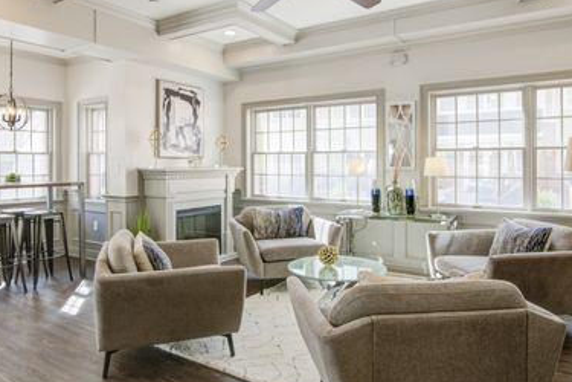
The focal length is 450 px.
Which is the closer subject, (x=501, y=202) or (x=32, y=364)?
(x=32, y=364)

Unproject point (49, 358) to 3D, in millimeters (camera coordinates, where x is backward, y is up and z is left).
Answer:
(-3160, -1162, 1656)

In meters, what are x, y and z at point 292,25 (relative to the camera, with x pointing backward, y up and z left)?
(-5.31, 2.01, -0.07)

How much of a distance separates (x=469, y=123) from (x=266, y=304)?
307 centimetres

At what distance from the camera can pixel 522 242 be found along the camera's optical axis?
146 inches

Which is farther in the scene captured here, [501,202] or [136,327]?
[501,202]

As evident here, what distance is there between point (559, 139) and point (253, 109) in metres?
3.90

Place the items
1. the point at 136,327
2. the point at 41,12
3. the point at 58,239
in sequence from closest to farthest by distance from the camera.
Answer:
the point at 136,327 → the point at 41,12 → the point at 58,239

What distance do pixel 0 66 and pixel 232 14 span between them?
132 inches

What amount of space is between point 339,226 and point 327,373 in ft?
9.57

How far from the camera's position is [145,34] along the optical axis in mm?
5062

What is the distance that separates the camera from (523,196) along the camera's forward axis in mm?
4842

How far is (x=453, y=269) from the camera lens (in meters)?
3.87

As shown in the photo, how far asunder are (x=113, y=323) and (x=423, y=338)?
6.33 feet

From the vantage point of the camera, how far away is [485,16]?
443 centimetres

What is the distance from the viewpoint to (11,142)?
5.96m

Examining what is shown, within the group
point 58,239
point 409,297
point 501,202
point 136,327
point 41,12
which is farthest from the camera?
point 58,239

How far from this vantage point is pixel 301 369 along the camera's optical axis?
9.86 ft

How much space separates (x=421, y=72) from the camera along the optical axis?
527 cm

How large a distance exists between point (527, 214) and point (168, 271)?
12.4 ft

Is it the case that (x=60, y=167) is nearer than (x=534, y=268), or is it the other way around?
(x=534, y=268)

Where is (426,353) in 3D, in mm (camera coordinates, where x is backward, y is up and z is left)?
(-1842, -647, -561)

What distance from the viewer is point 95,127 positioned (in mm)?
6274
